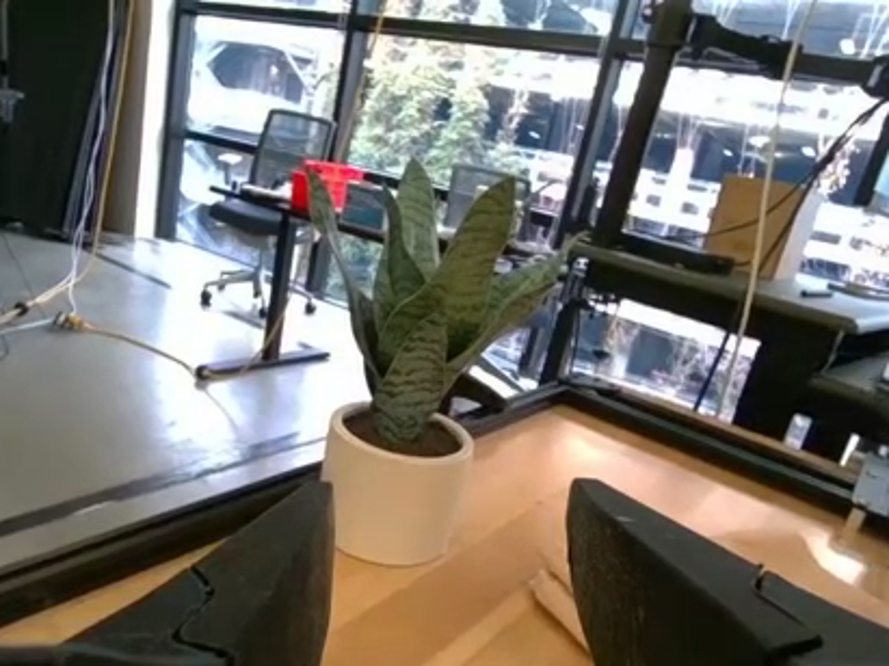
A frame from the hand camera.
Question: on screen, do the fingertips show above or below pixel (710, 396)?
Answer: below

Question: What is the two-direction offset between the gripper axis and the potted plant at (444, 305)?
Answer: right: 0.023 meters / down: 0.035 meters

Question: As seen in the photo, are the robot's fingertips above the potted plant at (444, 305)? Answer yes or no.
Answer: no

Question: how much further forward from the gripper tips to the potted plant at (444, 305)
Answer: about 0.307 meters

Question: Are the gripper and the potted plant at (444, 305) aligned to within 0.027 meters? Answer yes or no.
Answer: no

